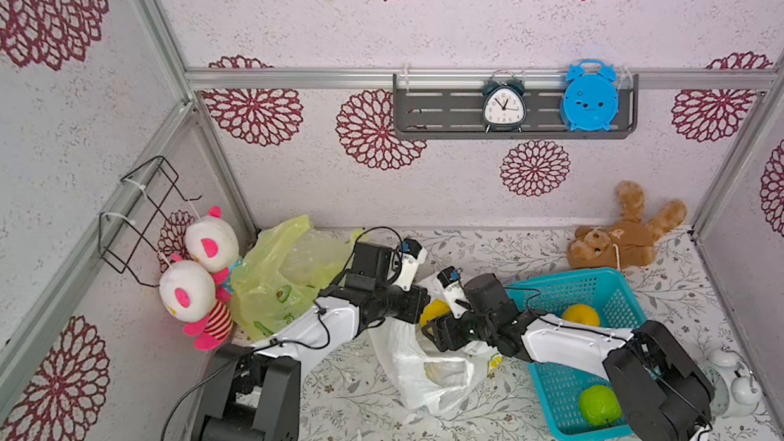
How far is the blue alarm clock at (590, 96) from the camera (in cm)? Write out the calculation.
Endpoints: (562, 96), (619, 96)
Actual size ≈ 10.8 cm
Size in the image = 619 - 562 = 57 px
Focal length ≈ 470 px
Distance from the camera = focal length × actual size / size in the image = 470 × 10.8 / 57 = 89.1 cm
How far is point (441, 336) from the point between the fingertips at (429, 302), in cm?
9.5
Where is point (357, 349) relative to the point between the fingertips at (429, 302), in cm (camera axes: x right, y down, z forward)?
-15.9, 10.6, 6.9
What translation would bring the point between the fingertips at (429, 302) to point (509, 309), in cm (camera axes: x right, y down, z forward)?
14.2, 0.3, -15.6
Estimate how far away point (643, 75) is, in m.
0.932
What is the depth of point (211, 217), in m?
0.981
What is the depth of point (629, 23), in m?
0.887
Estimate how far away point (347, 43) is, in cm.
90.8
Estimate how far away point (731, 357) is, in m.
0.848
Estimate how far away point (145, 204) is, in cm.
81.1
